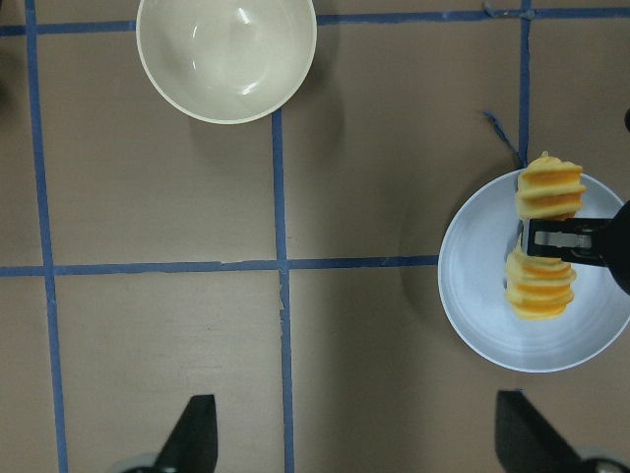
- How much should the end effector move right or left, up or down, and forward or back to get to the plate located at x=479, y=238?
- 148 millimetres right / 23 millimetres up / 303 millimetres forward
